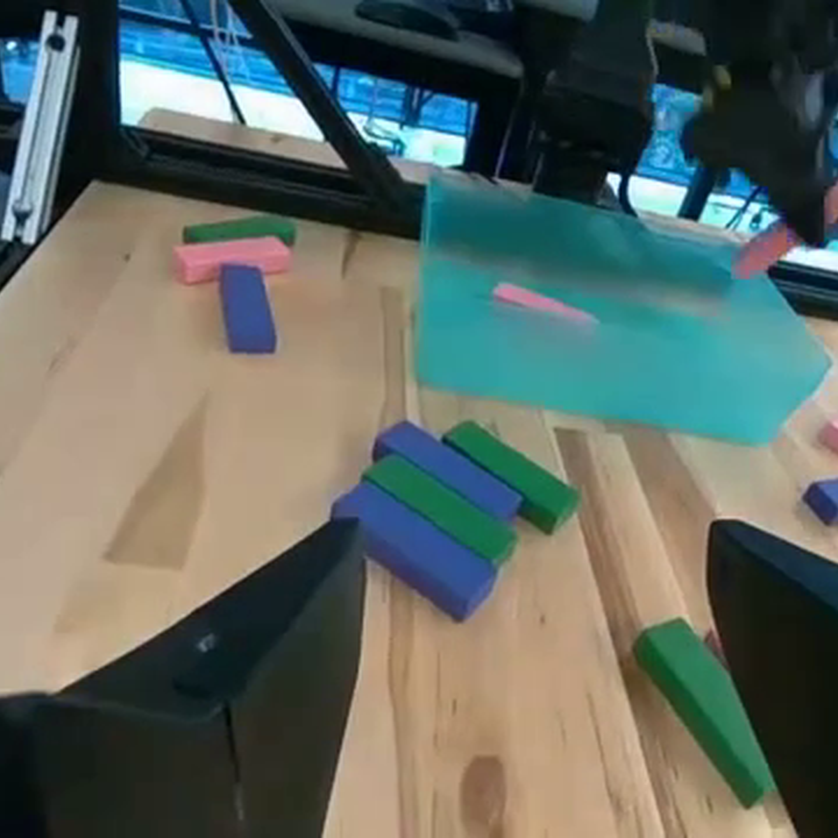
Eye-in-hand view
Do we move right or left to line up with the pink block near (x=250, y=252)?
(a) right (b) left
(b) left
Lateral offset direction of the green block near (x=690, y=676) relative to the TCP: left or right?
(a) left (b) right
(b) right
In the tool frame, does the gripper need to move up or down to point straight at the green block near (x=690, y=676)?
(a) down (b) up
(a) down
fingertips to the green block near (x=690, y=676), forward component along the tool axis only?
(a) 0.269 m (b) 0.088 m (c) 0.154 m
(c) 0.154 m
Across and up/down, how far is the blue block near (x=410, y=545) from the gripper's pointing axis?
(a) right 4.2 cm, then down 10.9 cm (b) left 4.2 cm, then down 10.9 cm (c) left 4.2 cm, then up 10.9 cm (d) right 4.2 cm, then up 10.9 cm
(b) left 4.2 cm, then down 10.9 cm
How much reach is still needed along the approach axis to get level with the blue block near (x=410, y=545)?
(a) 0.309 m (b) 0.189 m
(b) 0.189 m
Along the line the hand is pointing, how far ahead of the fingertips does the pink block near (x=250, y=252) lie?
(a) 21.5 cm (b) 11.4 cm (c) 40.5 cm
(c) 40.5 cm
